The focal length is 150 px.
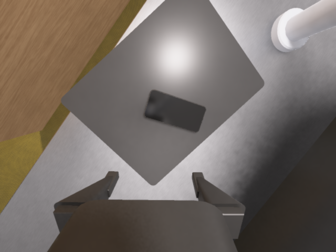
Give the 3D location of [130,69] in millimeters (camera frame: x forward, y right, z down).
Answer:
(335, -85, -128)

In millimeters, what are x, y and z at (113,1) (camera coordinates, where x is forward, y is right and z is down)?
(776, -286, -650)

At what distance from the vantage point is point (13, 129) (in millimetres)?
723

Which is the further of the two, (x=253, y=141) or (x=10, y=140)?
(x=10, y=140)

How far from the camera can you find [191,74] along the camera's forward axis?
0.354 m

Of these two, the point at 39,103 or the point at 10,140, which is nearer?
the point at 39,103

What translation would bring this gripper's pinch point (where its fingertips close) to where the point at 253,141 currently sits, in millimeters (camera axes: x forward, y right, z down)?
(266, 245, -4)

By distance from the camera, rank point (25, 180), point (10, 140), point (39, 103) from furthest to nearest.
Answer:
point (10, 140)
point (39, 103)
point (25, 180)

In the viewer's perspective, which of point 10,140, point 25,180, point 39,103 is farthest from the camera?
point 10,140

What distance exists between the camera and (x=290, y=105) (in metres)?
0.403

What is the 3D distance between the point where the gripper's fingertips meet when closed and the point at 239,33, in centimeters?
38.6

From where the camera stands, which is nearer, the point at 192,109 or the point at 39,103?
the point at 192,109

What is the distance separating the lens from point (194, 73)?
35.5 centimetres

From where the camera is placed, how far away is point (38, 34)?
52.5 centimetres

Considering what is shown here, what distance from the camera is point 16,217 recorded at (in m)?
0.358

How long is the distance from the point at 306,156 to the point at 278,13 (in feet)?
1.602

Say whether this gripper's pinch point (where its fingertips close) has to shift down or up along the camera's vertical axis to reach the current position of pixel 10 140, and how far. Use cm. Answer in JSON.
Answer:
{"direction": "down", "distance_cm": 5.0}

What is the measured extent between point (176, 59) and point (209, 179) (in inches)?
12.76

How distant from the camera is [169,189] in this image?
0.399 metres

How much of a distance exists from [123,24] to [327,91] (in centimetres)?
104.1

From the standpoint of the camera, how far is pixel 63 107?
0.967 metres

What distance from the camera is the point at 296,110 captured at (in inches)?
16.08

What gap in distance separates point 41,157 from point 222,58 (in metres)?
0.484

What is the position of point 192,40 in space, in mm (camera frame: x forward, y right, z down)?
(342, 56, -197)

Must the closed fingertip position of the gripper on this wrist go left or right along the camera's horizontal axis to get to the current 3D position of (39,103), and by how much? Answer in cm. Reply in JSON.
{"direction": "left", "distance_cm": 65.8}

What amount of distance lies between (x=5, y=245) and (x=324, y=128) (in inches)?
35.55

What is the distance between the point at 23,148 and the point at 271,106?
1.372m
